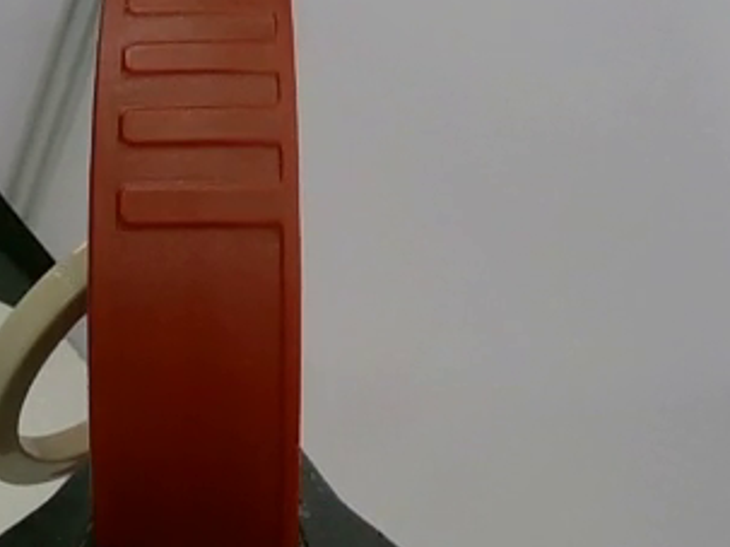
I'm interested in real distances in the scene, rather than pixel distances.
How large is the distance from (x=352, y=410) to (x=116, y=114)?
0.640 metres

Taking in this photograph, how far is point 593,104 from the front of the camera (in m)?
0.599

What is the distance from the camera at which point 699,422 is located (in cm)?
57.7

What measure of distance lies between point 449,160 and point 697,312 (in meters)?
0.186

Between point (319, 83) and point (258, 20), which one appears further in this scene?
point (319, 83)

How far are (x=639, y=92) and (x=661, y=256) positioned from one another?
0.096 m

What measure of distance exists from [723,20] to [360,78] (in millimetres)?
243

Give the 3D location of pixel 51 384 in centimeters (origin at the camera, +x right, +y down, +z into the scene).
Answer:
(-28.5, 10.1, 82.8)

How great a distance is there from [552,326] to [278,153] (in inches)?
21.66

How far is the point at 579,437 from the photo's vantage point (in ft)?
2.032

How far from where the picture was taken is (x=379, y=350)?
0.702 meters

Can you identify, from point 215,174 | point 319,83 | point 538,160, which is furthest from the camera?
point 319,83

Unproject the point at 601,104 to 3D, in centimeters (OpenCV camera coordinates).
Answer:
(13.9, -10.0, 59.7)

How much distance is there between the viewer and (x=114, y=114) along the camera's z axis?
90 mm

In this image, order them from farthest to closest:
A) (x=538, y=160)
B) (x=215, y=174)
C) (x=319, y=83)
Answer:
1. (x=319, y=83)
2. (x=538, y=160)
3. (x=215, y=174)

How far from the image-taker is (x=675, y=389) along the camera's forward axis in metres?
0.583

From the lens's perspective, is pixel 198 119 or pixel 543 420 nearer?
pixel 198 119

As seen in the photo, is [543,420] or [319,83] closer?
[543,420]

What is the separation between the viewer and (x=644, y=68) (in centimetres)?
58.1

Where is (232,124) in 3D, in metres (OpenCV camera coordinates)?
(-0.013, -0.014, 0.090)

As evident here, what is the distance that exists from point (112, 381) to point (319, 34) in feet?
2.141

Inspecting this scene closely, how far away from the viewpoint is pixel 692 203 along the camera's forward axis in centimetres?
57.1

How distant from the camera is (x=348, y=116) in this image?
702mm
